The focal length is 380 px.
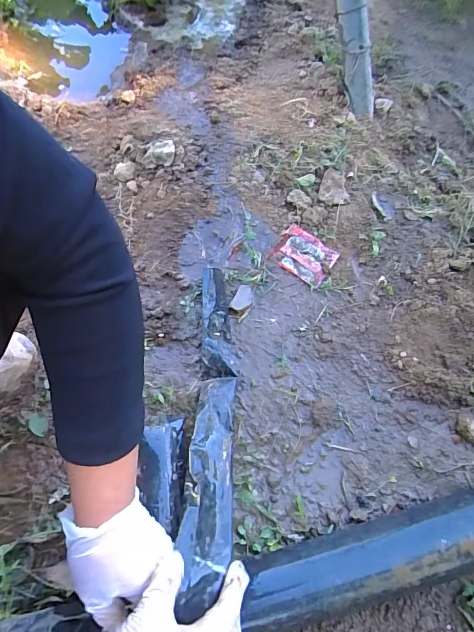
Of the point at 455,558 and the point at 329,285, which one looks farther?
the point at 329,285

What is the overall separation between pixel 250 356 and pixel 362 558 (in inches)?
11.46

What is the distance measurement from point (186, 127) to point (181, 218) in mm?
197

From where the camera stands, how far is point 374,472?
1.732 feet

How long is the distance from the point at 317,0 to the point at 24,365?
107.7 cm

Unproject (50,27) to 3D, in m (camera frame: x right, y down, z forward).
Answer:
(-0.534, -0.825, 1.086)

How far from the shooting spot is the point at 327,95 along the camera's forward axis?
0.761 metres

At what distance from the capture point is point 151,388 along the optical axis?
1.858 feet

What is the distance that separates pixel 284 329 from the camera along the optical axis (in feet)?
1.974

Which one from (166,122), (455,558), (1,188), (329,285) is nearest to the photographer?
(1,188)

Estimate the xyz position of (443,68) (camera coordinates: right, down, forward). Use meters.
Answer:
(0.473, -0.567, 0.871)

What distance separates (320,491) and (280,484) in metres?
0.056

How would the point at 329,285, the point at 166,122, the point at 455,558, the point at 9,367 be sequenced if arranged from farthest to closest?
the point at 166,122
the point at 329,285
the point at 9,367
the point at 455,558

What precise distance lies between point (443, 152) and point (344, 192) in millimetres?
248

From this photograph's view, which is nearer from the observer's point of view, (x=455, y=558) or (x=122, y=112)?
(x=455, y=558)

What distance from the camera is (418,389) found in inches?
21.83

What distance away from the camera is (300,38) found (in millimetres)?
855

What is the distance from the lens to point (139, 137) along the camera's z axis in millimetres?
710

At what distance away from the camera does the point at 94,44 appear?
1.187 m

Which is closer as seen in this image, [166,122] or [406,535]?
[406,535]

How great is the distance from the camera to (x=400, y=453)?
534mm

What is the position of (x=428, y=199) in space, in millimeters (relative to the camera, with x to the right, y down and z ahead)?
(352, -214, 699)

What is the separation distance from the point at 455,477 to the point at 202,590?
371mm
